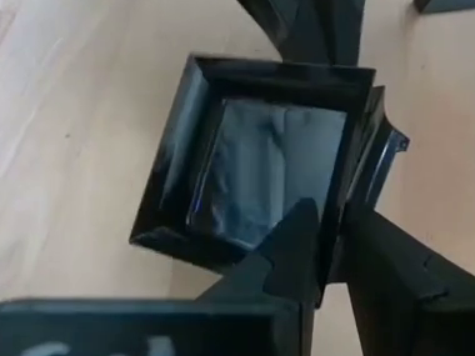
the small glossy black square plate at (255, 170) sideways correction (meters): left: 0.020
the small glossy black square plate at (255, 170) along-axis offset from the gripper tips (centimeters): 1.3
